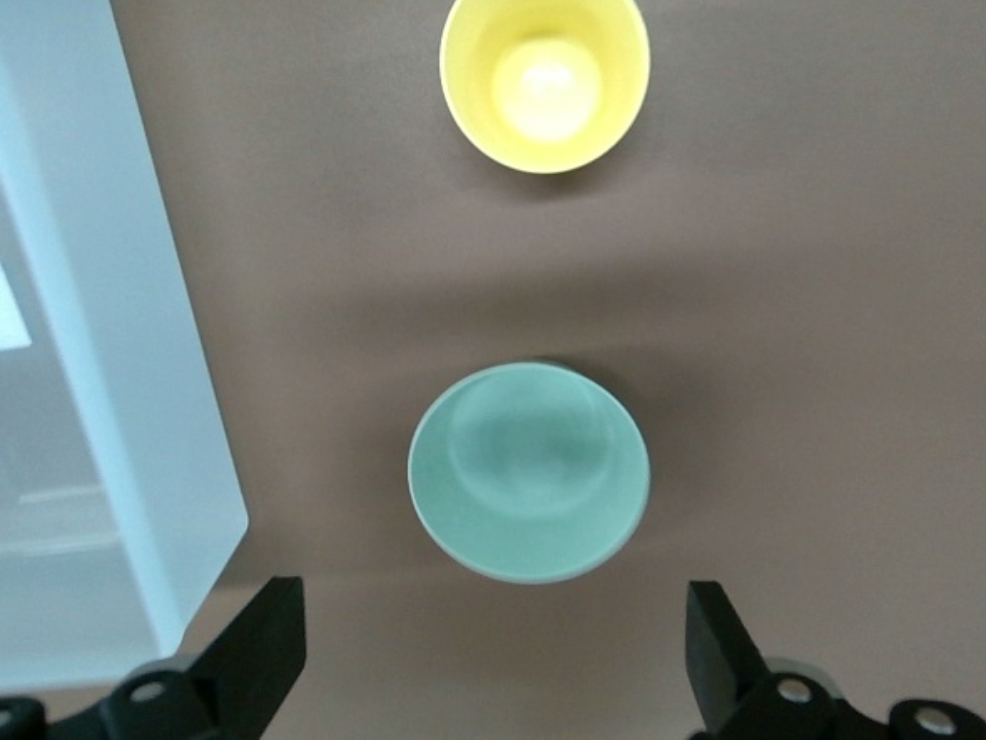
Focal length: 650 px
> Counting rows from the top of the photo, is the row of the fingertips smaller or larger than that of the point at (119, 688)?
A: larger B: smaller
B
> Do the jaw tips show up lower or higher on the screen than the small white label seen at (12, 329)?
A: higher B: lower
B
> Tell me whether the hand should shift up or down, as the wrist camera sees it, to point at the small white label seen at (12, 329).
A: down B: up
B
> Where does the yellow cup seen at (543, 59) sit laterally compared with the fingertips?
right 0.012 metres
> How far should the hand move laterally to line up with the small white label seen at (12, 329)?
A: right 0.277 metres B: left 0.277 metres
B
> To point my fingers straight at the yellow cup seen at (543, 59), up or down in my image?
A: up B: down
A
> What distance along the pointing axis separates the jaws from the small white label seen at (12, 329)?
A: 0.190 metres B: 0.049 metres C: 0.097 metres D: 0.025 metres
A
